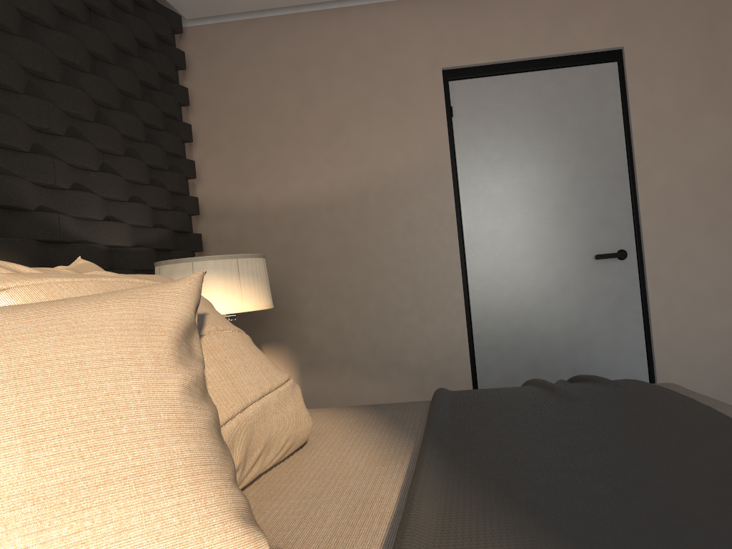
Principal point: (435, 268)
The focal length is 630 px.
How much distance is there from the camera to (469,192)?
354 cm

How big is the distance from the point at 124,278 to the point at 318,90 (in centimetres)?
267

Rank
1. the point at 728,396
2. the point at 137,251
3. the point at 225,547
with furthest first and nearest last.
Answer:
the point at 728,396 > the point at 137,251 > the point at 225,547

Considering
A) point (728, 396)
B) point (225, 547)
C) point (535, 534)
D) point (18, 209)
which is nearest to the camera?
point (225, 547)

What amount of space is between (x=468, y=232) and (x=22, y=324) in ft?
9.59

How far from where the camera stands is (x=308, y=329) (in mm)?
3543

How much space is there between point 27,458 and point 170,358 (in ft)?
0.63

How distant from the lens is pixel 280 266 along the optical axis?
11.7ft

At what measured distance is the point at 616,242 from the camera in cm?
348

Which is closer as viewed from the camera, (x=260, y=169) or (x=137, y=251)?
(x=137, y=251)

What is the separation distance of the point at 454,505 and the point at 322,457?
0.44 metres

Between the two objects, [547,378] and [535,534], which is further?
[547,378]

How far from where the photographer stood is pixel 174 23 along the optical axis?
336 centimetres

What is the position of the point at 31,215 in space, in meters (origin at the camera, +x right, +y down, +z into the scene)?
(-1.36, -0.18, 2.12)

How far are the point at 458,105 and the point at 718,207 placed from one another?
1.52m

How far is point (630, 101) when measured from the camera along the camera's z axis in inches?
135

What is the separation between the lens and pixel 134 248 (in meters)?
2.74

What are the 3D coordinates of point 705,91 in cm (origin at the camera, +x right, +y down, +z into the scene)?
(146, -96, 339)

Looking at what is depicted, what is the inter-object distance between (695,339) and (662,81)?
4.62 ft

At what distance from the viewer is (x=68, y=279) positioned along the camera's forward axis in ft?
3.24

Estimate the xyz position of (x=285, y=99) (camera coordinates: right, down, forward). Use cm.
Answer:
(-85, -96, 356)

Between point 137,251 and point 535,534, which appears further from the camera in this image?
point 137,251

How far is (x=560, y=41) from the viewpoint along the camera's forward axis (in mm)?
3449
